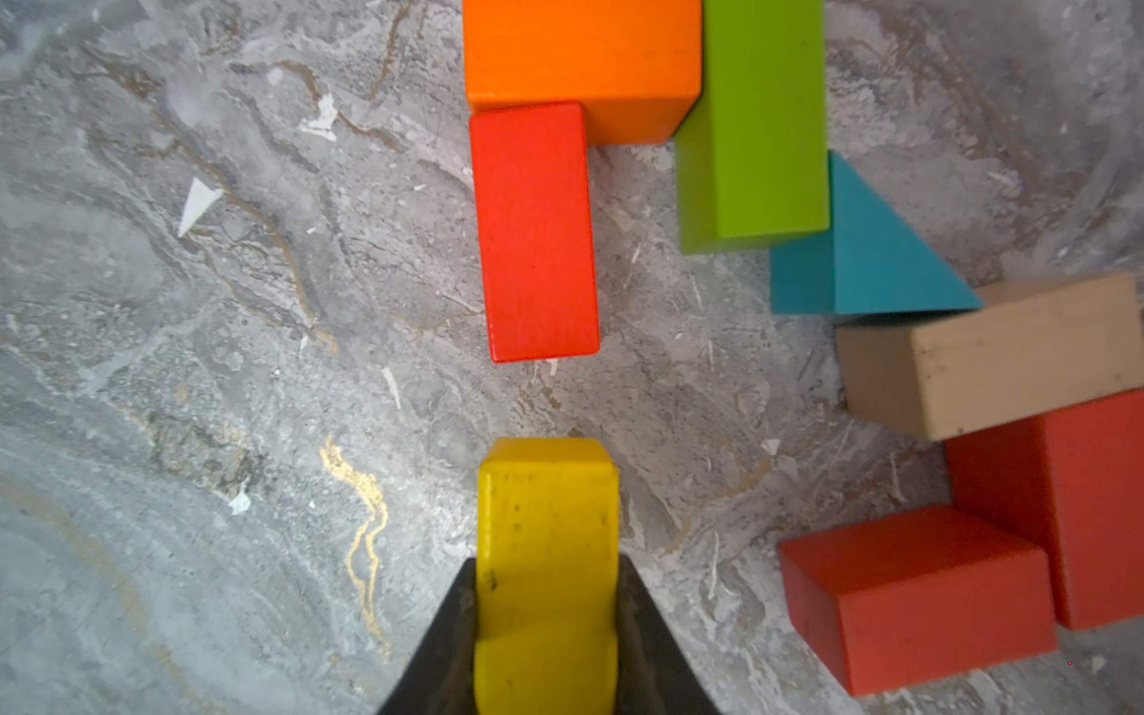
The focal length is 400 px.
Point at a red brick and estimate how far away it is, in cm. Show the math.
Position in the image: (535, 232)
Edges: (478, 237), (591, 228)
Apparent size = sqrt((591 - 478)^2 + (237 - 228)^2) = 113 px
True size: about 2.9 cm
Depth = focal length * true size / apparent size = 400 * 2.9 / 113 = 10.3 cm
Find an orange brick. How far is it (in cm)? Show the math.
Position in the image: (583, 56)
Edges: (465, 72), (702, 72)
Apparent size = 702 - 465 = 237 px
True size: about 6.0 cm
Depth = focal length * true size / apparent size = 400 * 6.0 / 237 = 10.1 cm
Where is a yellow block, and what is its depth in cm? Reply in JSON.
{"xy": [546, 543], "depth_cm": 7.5}
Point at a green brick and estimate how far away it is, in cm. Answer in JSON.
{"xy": [758, 123], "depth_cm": 10.1}
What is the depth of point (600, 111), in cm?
10.8
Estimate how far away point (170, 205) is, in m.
0.13
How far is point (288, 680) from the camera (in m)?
0.14
